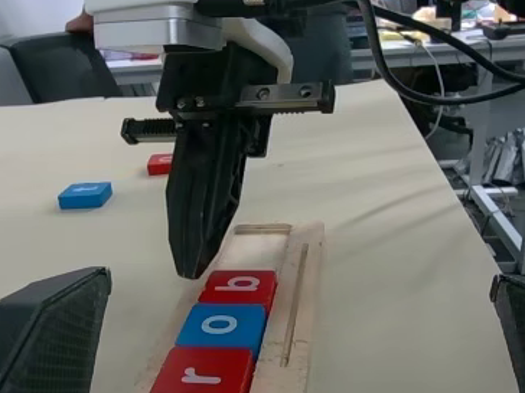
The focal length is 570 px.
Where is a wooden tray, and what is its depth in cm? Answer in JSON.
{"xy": [284, 248], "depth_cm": 27.8}
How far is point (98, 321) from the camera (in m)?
0.099
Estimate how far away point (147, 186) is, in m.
0.403
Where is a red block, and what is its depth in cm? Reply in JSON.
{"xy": [201, 380], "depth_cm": 18.7}
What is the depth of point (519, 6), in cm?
28.9
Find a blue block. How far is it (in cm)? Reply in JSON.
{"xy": [82, 195], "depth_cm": 37.5}
